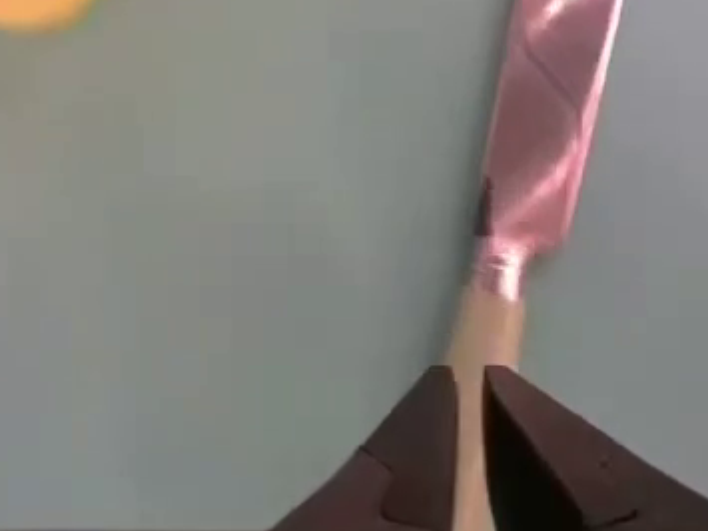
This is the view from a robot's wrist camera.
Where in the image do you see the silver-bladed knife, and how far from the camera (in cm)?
555,92, 12.9 cm
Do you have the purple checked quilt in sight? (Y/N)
N
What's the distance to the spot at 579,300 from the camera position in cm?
The spot at 579,300 sits about 13.1 cm away.
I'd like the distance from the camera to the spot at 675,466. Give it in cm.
It's about 12.9 cm away.
